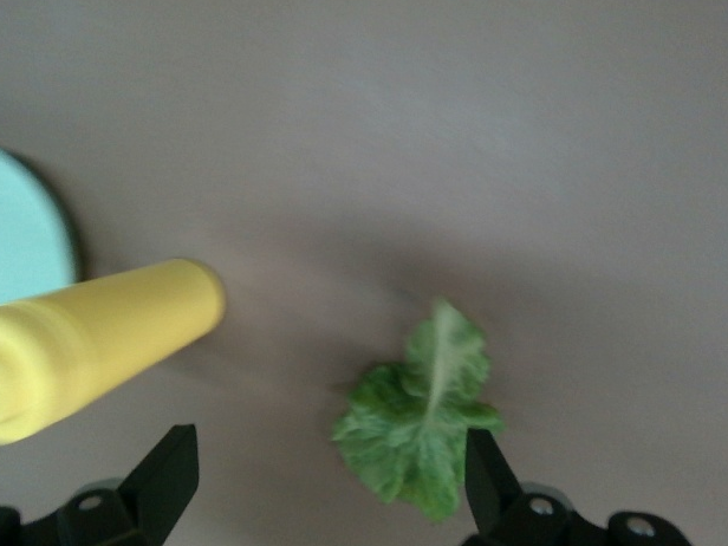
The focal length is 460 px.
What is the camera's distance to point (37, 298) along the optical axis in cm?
22.5

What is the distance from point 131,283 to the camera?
28.0 centimetres

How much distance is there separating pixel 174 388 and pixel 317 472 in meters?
0.14

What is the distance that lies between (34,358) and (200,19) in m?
0.25

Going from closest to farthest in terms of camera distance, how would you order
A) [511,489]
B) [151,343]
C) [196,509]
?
[511,489], [151,343], [196,509]

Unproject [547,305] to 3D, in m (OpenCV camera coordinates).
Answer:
(0.128, 0.023, 0.318)

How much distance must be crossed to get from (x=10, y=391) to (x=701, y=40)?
41.6 cm

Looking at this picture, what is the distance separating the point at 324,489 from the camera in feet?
1.23

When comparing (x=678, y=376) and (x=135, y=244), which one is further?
(x=135, y=244)

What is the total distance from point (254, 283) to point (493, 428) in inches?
8.11

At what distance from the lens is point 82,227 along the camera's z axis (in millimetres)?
365

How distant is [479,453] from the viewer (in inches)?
5.10

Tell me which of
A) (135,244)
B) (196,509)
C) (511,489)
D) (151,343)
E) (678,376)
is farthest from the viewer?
(196,509)

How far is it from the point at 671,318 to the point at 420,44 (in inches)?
9.84

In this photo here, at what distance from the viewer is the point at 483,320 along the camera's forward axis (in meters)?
0.33

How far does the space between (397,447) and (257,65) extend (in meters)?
0.30

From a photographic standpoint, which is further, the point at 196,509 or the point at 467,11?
the point at 196,509

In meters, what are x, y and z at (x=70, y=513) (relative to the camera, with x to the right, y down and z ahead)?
(-0.066, 0.054, 0.102)

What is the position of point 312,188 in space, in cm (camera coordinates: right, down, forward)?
(-3.7, -6.1, 32.9)

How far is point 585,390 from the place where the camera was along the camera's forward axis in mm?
325

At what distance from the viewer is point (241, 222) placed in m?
0.34

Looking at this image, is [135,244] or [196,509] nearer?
[135,244]

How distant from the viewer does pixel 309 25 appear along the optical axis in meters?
0.31
